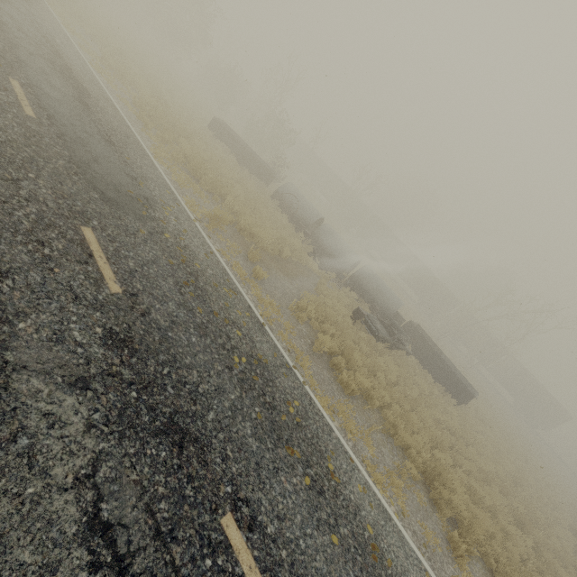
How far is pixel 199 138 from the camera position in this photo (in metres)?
16.4

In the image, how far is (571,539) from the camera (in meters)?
14.3

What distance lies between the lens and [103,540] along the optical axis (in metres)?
2.56

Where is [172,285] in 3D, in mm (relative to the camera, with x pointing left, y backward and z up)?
(2300, -5727, 63)

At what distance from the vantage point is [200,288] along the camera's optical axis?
251 inches

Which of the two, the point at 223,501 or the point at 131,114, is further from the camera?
the point at 131,114

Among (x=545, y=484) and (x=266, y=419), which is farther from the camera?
(x=545, y=484)

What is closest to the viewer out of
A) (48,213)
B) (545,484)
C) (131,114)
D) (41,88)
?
(48,213)

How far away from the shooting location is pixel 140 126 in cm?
1167

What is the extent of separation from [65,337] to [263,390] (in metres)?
3.32

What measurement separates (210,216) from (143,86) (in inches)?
427

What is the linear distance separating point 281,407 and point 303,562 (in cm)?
225

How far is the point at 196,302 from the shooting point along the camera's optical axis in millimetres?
5930

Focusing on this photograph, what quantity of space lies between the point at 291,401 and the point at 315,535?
2234mm

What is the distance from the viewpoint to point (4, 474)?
2.43 m

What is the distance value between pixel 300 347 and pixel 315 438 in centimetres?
302

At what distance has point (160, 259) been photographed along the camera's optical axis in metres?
6.05

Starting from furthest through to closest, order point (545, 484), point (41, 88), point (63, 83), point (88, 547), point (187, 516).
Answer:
point (545, 484), point (63, 83), point (41, 88), point (187, 516), point (88, 547)

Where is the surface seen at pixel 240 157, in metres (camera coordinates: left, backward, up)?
(3.54, -21.17, 9.63)

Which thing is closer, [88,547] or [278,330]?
[88,547]

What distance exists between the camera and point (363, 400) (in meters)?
9.06
